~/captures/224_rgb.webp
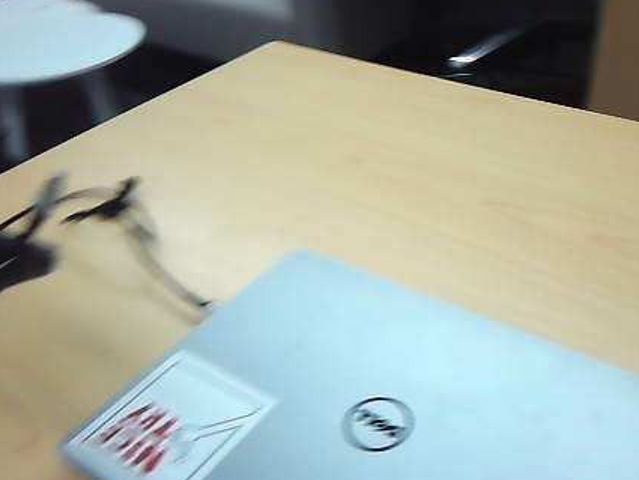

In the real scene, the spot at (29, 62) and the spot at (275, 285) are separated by 174.0 centimeters, point to point.
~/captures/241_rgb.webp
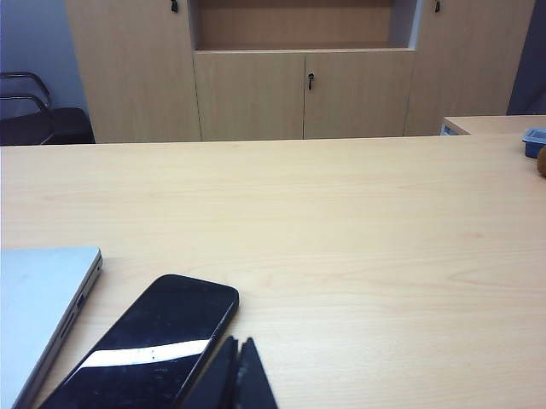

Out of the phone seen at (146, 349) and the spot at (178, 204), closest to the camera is the phone seen at (146, 349).
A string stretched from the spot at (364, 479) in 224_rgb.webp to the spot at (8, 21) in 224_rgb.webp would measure 241.7 centimeters.
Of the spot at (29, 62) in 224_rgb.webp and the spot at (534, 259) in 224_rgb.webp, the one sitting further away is the spot at (29, 62) in 224_rgb.webp.
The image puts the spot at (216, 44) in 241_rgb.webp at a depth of 206.3 centimeters.
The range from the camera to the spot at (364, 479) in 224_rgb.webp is 37.7 centimeters.
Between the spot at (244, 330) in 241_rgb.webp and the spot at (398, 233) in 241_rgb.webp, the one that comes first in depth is the spot at (244, 330) in 241_rgb.webp.
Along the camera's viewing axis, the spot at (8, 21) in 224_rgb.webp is 239.3 centimeters out.
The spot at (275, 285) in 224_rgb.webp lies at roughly 52.3 centimeters from the camera.
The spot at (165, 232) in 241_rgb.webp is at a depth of 43.8 centimeters.
